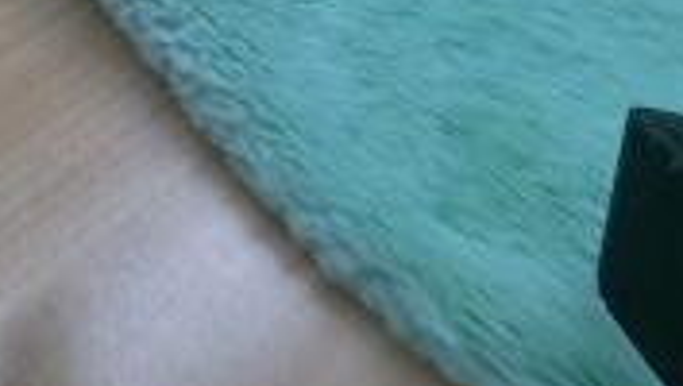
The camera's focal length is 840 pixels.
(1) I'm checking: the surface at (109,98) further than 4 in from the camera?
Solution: Yes.
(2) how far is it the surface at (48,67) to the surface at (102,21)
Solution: Looks like 0.5 in.
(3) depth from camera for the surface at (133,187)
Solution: It's 5.2 in away.
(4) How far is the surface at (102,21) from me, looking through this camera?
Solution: Its depth is about 5.7 in.
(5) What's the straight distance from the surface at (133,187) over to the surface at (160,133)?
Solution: Just about 0.4 in.
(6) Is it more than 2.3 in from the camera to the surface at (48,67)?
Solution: Yes.
